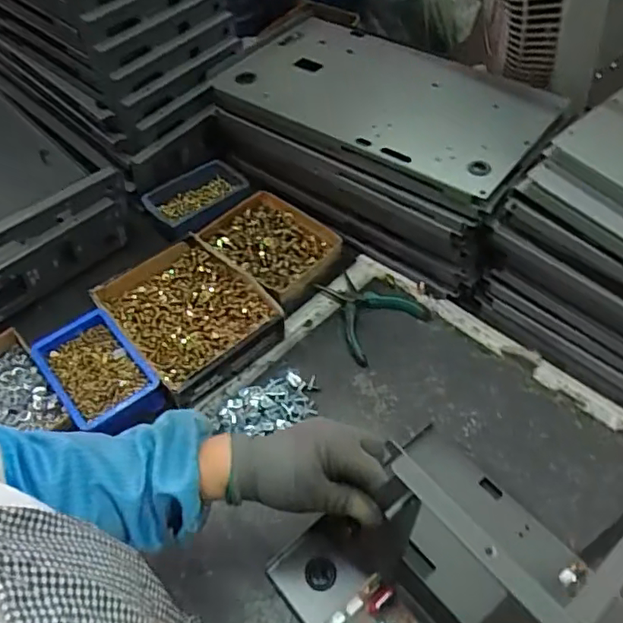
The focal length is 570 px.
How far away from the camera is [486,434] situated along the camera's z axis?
2.162 ft

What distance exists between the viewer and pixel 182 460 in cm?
44.1

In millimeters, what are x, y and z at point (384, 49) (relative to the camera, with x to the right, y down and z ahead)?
(101, -367, 801)

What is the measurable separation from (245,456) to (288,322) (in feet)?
1.04

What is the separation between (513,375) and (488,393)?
0.05 metres

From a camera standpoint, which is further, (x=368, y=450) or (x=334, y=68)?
(x=334, y=68)

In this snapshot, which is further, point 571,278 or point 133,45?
point 133,45

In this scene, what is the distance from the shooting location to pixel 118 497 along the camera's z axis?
43.0cm

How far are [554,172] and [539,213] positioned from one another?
43 millimetres

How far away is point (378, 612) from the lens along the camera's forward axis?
52.6 centimetres

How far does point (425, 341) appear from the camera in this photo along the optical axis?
74.6cm

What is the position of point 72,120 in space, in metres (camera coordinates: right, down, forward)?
(-0.395, -0.316, 0.948)

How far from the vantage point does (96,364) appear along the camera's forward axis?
0.70 metres

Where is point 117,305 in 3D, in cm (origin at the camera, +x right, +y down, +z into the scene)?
(-25.8, -0.8, 76.3)

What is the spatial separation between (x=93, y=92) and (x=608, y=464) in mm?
844

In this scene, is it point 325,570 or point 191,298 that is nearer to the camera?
point 325,570

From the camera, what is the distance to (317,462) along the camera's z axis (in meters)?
0.47

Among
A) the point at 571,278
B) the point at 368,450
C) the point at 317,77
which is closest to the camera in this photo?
the point at 368,450

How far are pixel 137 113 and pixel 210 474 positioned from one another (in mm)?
593

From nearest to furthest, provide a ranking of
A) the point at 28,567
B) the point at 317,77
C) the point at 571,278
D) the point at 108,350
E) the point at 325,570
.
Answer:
the point at 28,567 < the point at 325,570 < the point at 571,278 < the point at 108,350 < the point at 317,77

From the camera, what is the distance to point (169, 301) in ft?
2.57

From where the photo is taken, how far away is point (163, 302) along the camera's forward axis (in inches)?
30.73

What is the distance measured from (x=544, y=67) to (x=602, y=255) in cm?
33.3
